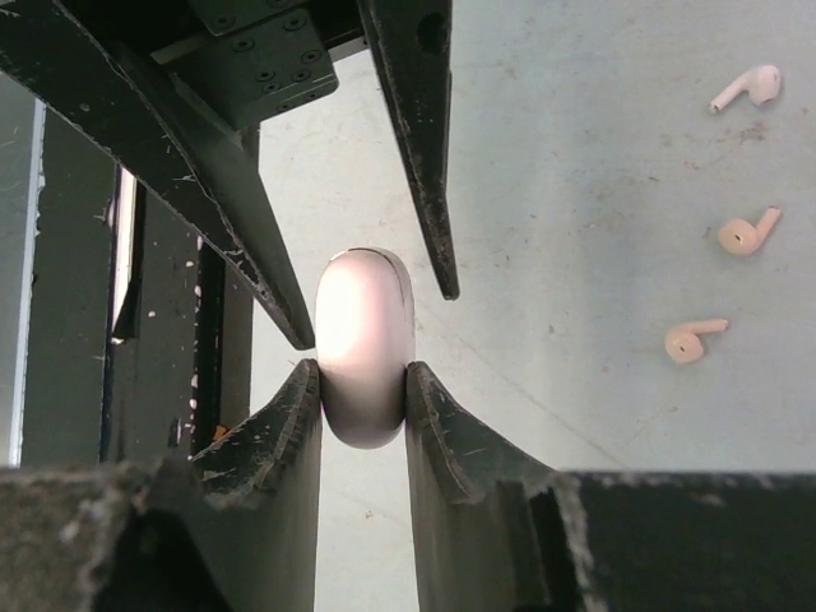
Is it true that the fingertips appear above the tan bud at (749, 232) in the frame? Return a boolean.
False.

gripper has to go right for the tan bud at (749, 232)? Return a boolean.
True

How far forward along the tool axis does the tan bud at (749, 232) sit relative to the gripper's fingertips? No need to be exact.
11 cm.

